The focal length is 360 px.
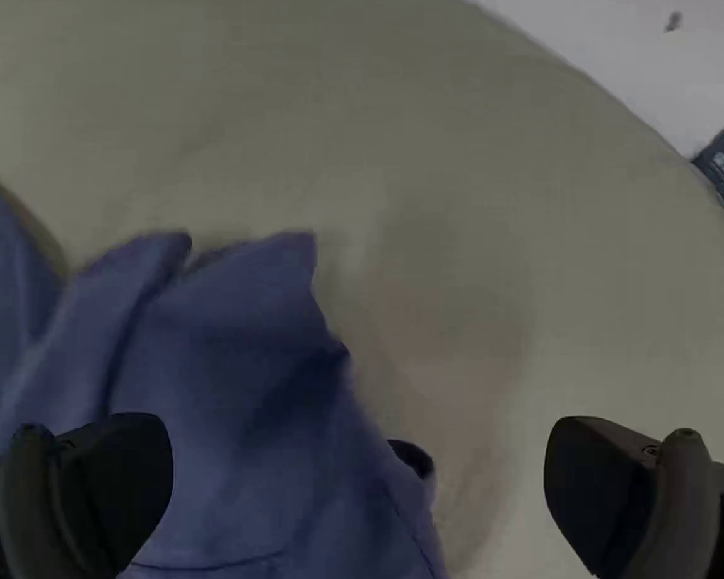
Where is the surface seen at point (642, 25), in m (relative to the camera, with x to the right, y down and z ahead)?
(0.481, -0.426, 0.359)

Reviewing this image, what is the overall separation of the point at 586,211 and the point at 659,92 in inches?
18.50

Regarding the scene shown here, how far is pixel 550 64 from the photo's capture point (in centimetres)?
41.8

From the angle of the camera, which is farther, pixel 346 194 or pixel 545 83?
pixel 545 83

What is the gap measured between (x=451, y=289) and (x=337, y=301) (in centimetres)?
7.1

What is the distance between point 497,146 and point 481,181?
2.20 inches

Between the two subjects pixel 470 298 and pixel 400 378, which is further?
pixel 470 298

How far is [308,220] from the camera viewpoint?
20.7cm

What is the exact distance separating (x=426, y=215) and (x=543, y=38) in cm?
54.5

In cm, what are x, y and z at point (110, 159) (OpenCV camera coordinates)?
(-16.8, -8.1, 18.8)

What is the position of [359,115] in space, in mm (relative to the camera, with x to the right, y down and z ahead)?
(-2, -135, 255)

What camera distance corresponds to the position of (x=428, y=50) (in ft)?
1.09

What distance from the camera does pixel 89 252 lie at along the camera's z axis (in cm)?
16.4

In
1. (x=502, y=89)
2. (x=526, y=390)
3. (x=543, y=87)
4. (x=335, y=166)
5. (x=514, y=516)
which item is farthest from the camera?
(x=543, y=87)

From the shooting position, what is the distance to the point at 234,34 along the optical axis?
26.8cm

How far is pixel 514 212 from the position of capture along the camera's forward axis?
254mm

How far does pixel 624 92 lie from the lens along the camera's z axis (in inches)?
18.75

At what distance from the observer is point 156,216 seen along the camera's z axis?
18.3 centimetres

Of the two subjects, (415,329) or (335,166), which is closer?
(415,329)

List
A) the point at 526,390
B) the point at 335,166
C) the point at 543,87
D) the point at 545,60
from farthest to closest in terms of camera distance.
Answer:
1. the point at 545,60
2. the point at 543,87
3. the point at 335,166
4. the point at 526,390

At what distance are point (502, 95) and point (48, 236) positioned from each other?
422 mm

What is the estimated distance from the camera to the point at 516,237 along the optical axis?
24.3cm

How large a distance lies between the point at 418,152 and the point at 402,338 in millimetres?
145
